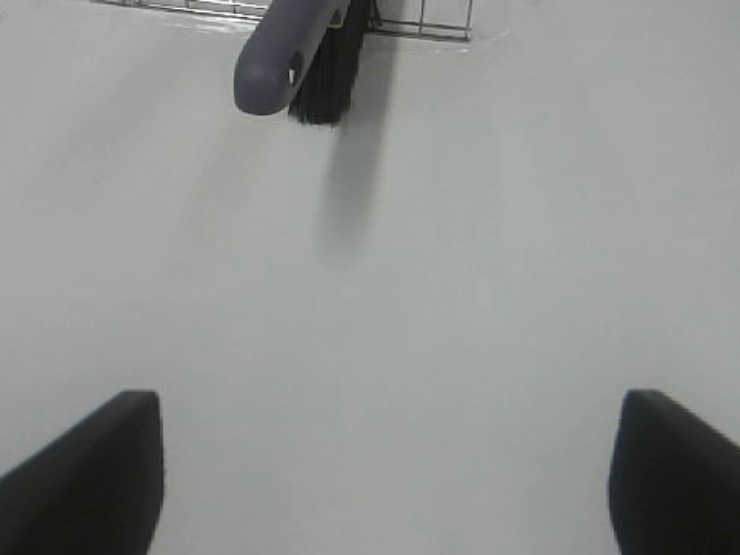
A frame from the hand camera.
Tell me if pixel x=422, y=355 is nearer to the camera than 80 centimeters. -> Yes
What depth does the camera see pixel x=208, y=189 at in cm? -> Around 47.8 centimeters
I want to know how far pixel x=268, y=283 is from the camera. Report lengths in cm. -> Around 43.4 centimeters
